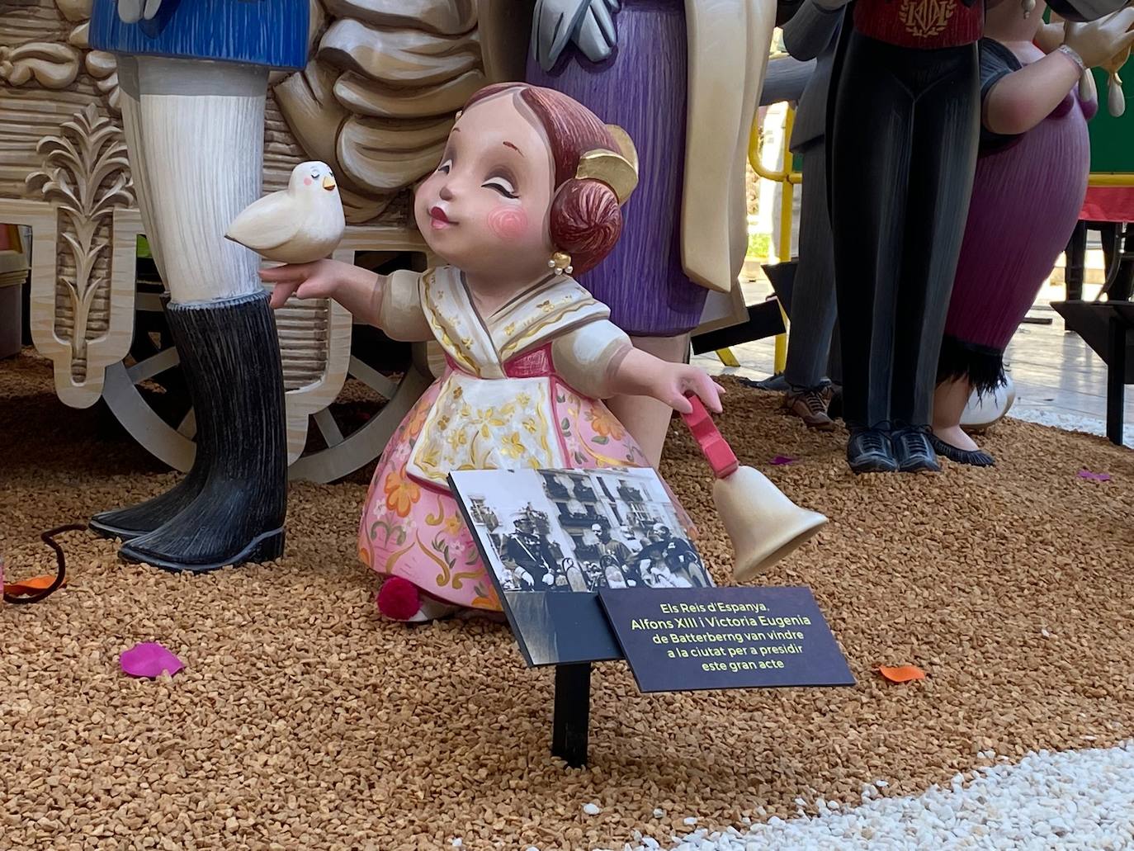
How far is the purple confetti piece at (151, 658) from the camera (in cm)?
141.6
